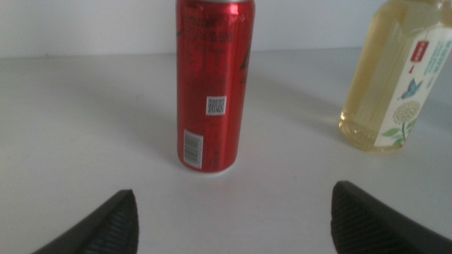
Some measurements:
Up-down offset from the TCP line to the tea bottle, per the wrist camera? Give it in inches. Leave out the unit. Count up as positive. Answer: 0.2
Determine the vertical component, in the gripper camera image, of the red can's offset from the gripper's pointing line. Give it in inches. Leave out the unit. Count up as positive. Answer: 0.6
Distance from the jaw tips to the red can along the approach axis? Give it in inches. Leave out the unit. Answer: 4.7
